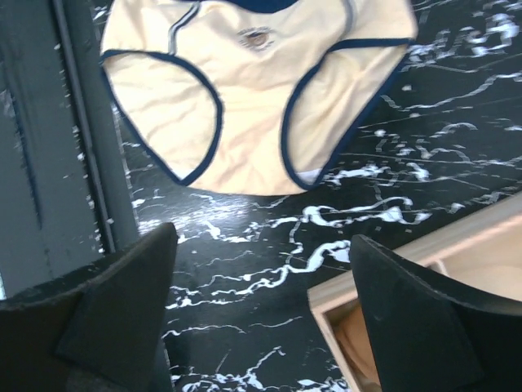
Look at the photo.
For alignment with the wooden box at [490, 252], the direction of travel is right.
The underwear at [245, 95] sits 19.6 centimeters from the gripper's fingertips.
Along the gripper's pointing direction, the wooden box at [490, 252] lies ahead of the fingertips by 7.4 centimeters.
